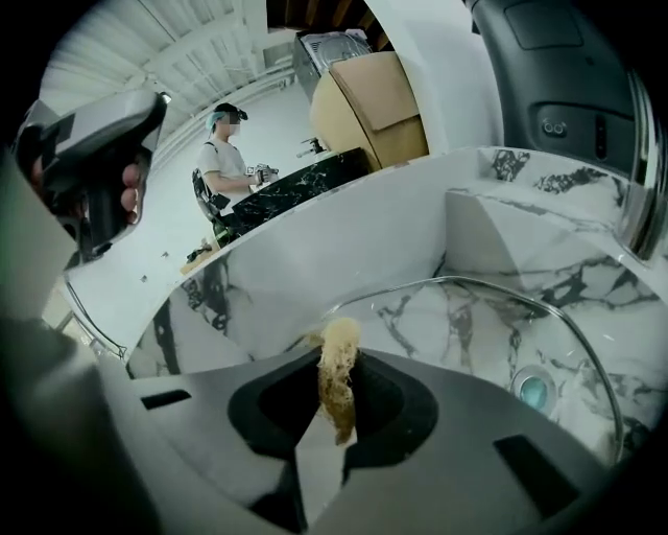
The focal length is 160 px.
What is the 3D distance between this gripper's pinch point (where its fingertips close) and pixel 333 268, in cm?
7.6

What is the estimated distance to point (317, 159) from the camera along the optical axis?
0.783m

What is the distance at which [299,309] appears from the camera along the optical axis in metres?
0.174

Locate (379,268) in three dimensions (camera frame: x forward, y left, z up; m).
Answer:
(0.177, -0.050, 0.002)

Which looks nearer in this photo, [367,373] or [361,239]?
[367,373]

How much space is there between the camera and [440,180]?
5.58 inches

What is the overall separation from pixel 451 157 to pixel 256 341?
12.65 inches

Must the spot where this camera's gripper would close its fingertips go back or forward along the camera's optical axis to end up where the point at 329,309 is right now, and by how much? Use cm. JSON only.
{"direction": "forward", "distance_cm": 8.0}

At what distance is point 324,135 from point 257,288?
2.838ft

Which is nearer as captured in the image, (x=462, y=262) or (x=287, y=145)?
(x=462, y=262)

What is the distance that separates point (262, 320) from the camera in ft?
0.549

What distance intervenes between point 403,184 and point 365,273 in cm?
10.0

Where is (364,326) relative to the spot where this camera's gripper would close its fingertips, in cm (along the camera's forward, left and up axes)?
(9.8, -4.7, -2.3)

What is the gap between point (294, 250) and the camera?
0.455 feet

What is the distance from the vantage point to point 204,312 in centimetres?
14.1

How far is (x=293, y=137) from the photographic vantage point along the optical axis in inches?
86.48

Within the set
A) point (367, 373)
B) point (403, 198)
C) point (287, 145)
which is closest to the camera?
point (367, 373)

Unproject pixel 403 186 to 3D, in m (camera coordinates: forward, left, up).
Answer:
(0.135, -0.066, 0.080)

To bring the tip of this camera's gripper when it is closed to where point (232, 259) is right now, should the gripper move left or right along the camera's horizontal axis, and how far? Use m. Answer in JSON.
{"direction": "left", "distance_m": 0.084}

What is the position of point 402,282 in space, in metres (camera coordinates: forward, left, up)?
(0.204, -0.091, -0.018)

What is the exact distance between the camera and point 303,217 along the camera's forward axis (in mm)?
127

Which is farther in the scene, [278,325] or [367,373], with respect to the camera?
[278,325]

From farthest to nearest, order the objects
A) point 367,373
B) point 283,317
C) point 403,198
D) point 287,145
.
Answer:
1. point 287,145
2. point 283,317
3. point 403,198
4. point 367,373

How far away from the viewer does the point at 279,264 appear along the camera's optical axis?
0.141 m

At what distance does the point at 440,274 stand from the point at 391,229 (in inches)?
5.13

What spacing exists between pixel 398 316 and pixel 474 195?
0.547ft

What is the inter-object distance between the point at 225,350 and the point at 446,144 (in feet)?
2.322
